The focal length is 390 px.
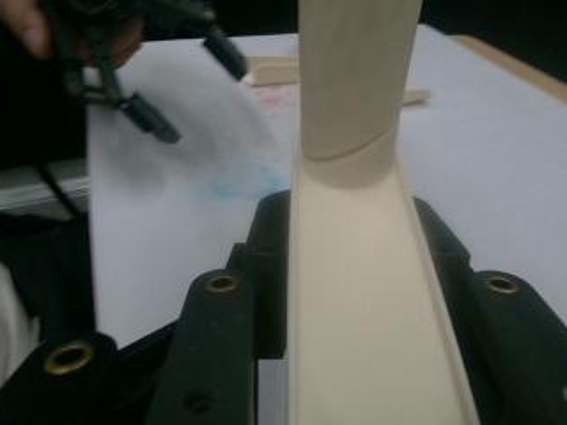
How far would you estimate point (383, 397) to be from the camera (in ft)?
0.199

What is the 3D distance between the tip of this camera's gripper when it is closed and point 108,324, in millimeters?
147

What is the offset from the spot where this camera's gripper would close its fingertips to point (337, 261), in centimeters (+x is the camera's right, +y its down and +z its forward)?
(-0.5, 0.4, -3.2)

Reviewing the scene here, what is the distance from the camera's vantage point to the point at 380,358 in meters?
0.065

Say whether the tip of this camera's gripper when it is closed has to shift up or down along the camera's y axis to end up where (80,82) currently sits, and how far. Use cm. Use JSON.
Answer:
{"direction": "up", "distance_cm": 8.7}

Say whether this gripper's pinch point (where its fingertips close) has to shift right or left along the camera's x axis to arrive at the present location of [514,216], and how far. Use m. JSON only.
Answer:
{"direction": "right", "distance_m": 0.154}

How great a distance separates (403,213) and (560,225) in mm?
251

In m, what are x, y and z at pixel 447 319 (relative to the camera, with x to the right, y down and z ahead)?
(0.029, 0.019, 0.067)

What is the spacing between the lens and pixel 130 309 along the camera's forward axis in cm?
20.9

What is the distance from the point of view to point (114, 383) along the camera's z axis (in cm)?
6.1

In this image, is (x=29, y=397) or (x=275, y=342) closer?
(x=29, y=397)

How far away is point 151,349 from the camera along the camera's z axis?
0.230ft

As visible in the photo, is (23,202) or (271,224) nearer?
(271,224)

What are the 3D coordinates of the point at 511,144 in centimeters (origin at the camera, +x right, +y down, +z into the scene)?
(21.4, -6.4, 34.7)

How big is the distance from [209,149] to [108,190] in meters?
0.083

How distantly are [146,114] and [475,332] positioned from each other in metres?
0.244

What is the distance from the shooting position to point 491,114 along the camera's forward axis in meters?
0.391

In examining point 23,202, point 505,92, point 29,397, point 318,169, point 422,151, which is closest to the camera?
point 29,397

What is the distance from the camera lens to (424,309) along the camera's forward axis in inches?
2.77

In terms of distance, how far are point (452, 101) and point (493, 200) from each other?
6.59 inches

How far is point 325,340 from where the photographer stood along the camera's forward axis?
0.068m

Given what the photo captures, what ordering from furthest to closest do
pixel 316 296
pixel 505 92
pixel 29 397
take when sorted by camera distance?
1. pixel 505 92
2. pixel 316 296
3. pixel 29 397

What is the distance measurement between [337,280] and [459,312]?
24 millimetres

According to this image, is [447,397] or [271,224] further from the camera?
[271,224]

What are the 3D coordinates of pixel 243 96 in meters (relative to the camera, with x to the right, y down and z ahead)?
(-0.039, -0.116, 0.389)

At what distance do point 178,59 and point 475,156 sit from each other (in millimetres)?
337

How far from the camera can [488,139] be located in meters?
0.352
